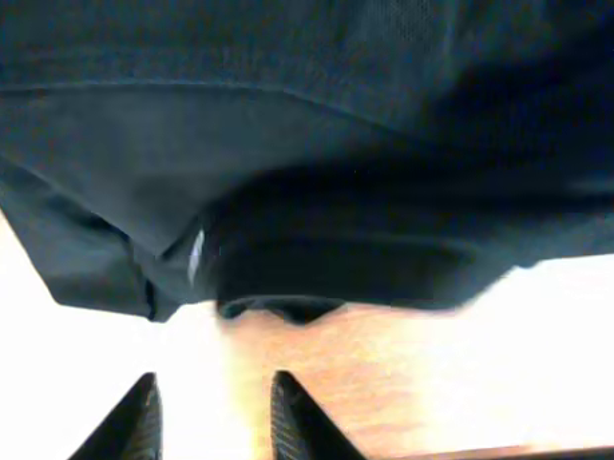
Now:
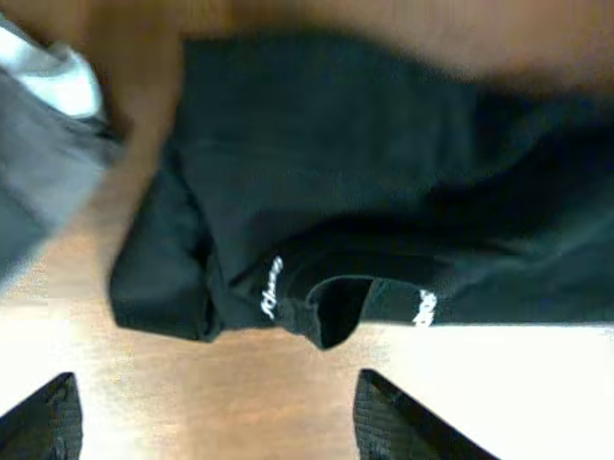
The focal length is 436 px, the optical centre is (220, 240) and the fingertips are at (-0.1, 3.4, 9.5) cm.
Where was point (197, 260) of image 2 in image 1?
[108, 230]
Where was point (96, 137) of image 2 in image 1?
out of view
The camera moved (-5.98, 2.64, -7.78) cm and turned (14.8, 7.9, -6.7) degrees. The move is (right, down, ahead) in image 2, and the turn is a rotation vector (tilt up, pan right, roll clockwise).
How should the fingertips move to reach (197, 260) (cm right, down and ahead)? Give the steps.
Same point in image 1: (108, 230)
Lens distortion: small
With the camera's turn undone = (108, 230) rotated by (-14.8, -7.9, 6.7) degrees = (32, 329)
Shift in x = 32 - 197 = -165 px
Pixels from centre = 32 - 220 = -188 px
Depth = (focal length * move right - pixels from centre * move ahead) / shift = (436 * (-5.98) - (-188) * (-7.78)) / (-165) = (-2607.28 - 1462.64) / (-165) = -4069.92 / (-165) = 24.7 cm
Right of the camera = (x - centre x) * depth / focal length = (197 - 220) * 24.7 / 436 = -1.3 cm
Down from the camera = (y - centre y) * depth / focal length = (260 - 240) * 24.7 / 436 = 1.1 cm
From the fingertips = (right, down, depth) - fingertips = (-1.3, 1.1, 24.7) - (-0.1, 3.4, 9.5) = (-1.2, -2.3, 15.2) cm
Would the fingertips close on that exact spot? no
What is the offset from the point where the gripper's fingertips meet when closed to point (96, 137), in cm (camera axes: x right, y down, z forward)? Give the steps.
Same point in image 1: out of view, so can't triangulate
Depth ~ 23.4 cm
Right of the camera = (x - centre x) * depth / focal length = (96 - 220) * 23.4 / 436 = -6.7 cm
Down from the camera = (y - centre y) * depth / focal length = (137 - 240) * 23.4 / 436 = -5.5 cm
From the fingertips = (right, down, depth) - fingertips = (-6.7, -5.5, 23.4) - (-0.1, 3.4, 9.5) = (-6.6, -8.9, 13.9) cm
Would the fingertips close on that exact spot? no
